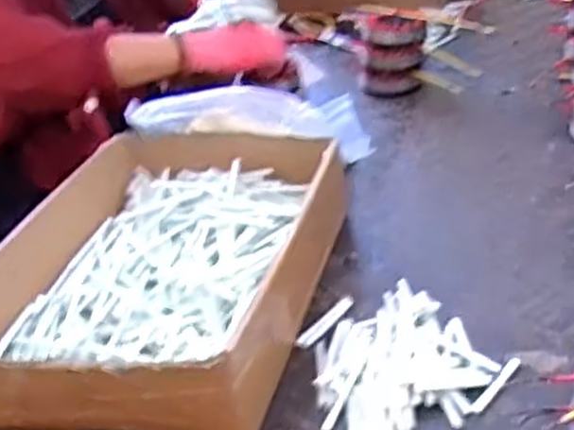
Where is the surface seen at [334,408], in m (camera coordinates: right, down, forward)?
(0.036, 0.141, 0.556)

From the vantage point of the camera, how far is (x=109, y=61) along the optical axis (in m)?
0.89

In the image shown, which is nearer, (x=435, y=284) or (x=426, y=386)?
(x=426, y=386)

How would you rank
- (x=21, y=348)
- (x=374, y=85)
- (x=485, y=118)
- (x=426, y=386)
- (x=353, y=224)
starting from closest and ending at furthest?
(x=426, y=386), (x=21, y=348), (x=353, y=224), (x=485, y=118), (x=374, y=85)

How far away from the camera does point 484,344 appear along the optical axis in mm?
584

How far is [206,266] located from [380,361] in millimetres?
192

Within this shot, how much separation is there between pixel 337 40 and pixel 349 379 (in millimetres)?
711

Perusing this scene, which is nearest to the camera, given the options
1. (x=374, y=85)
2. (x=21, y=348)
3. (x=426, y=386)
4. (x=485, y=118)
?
(x=426, y=386)

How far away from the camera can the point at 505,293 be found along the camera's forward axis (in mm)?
630

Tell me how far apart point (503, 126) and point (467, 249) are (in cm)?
24.1

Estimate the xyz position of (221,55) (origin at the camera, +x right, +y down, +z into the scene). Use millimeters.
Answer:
(-82, -205, 968)

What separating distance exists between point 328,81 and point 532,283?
527 mm

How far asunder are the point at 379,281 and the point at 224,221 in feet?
0.53

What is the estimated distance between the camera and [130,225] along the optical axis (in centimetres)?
75.3

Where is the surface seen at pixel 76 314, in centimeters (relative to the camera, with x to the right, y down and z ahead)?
(-17.4, 8.2, 66.8)

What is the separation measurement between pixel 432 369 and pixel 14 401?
307mm

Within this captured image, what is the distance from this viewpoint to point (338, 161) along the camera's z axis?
0.72 metres

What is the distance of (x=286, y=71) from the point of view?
39.67 inches

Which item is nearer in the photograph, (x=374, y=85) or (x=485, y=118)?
(x=485, y=118)

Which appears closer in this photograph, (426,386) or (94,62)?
(426,386)

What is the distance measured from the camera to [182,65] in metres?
0.95

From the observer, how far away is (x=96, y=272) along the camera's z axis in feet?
2.30

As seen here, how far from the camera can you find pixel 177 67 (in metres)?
0.95
